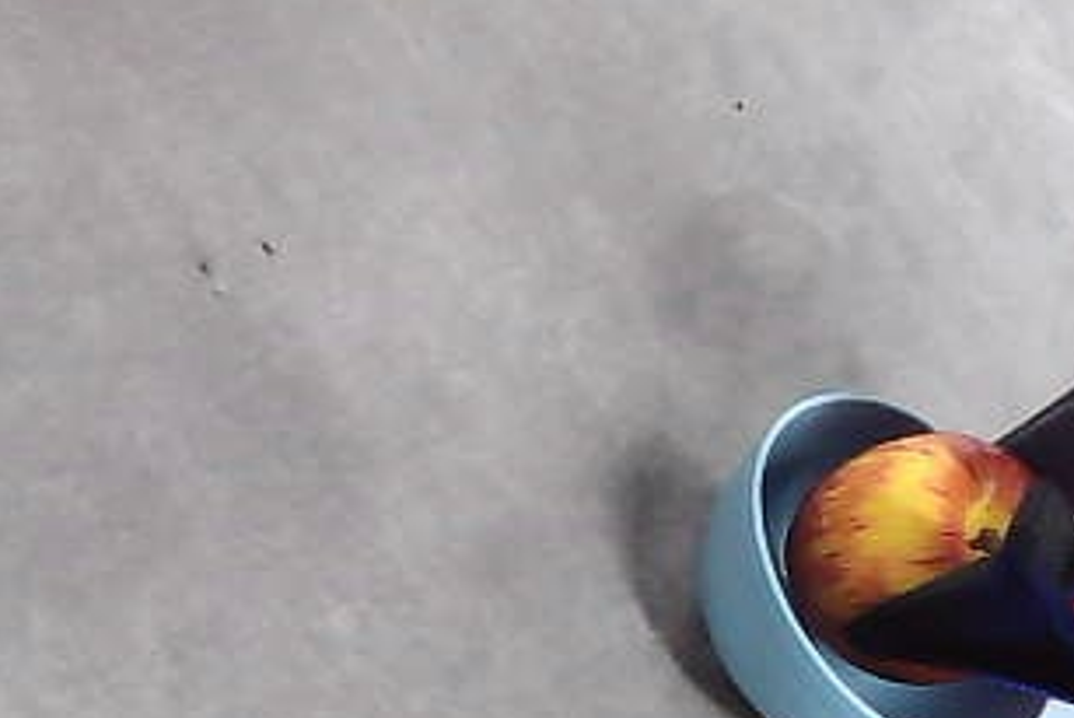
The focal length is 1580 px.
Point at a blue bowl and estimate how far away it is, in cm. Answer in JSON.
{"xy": [820, 702], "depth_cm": 46.0}
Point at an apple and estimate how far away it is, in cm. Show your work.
Position in the image: (914, 509)
Edges: (797, 511), (956, 566)
Span in the image = √((956 - 797)² + (566 - 511)²) = 168 px
Real span ≈ 5.2 cm
Depth = focal length · real span / span in the image = 1580 · 5.2 / 168 = 48.9 cm
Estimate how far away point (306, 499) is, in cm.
45.0
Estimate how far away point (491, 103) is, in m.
0.56
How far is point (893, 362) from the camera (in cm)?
60.9
